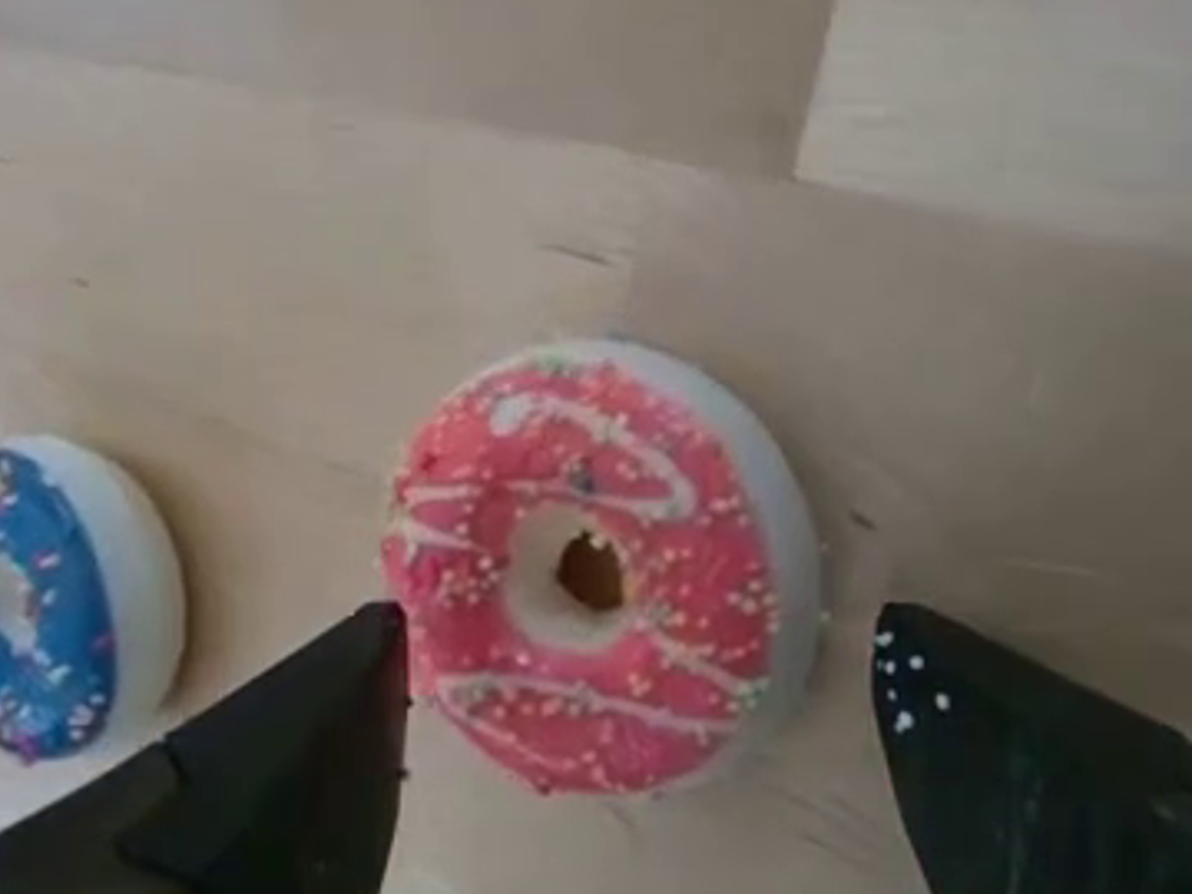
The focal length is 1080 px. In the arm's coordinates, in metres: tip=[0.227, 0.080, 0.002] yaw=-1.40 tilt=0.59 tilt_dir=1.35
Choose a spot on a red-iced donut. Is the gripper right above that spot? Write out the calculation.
Red-iced donut: pixel (594, 564)
Where the gripper would land: (663, 652)
Gap right in the picture ≈ -0.011 m
Gap up in the picture ≈ 0.008 m
Picture right, in the arm's axes = (cos(yaw), sin(yaw)) = (cos(-1.40), sin(-1.40)) = (0.170, -0.985)
Picture up, in the arm's axes = (-sin(yaw), cos(yaw)) = (0.985, 0.170)
Move = gap right × picture right + gap up × picture up = -0.011 × (0.170, -0.985) + 0.008 × (0.985, 0.170) = (0.006, 0.012) m
New position = tip + move = (0.227, 0.080) + (0.006, 0.012) = (0.233, 0.092) m
Distance to move = √(0.006² + 0.012²) = 0.013 m
Lined up (within 0.02 m)? 0.013 < 0.02, so yes
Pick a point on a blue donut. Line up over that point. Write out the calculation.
Blue donut: pixel (38, 594)
Where the gripper would land: (663, 652)
Gap right in the picture ≈ -0.092 m
Gap up in the picture ≈ -0.005 m, after correcting for the viewing angle (in raw pixels, the point is above the landing spot)
Picture right, in the arm's axes = (cos(yaw), sin(yaw)) = (cos(-1.40), sin(-1.40)) = (0.170, -0.985)
Picture up, in the arm's axes = (-sin(yaw), cos(yaw)) = (0.985, 0.170)
Move = gap right × picture right + gap up × picture up = -0.092 × (0.170, -0.985) + (-0.005) × (0.985, 0.170) = (-0.021, 0.090) m
New position = tip + move = (0.227, 0.080) + (-0.021, 0.090) = (0.206, 0.170) m
Distance to move = √((-0.021)² + 0.090²) = 0.092 m
Lined up before moving (within 0.02 m)? 0.092 ≥ 0.02, so no
